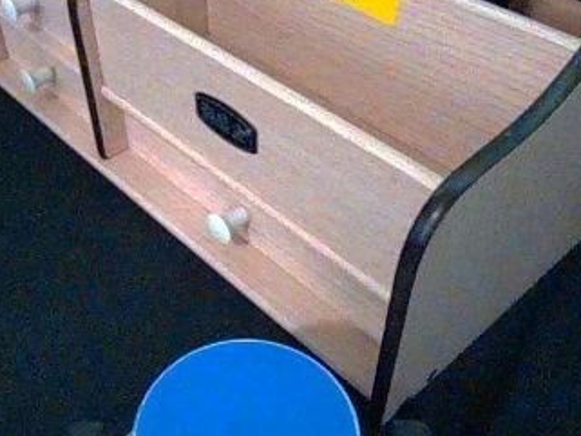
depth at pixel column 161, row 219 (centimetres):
29.0
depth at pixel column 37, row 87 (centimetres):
32.6
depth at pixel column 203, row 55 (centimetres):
22.2
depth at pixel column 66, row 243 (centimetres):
28.6
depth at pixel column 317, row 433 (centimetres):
16.7
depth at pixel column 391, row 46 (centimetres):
24.2
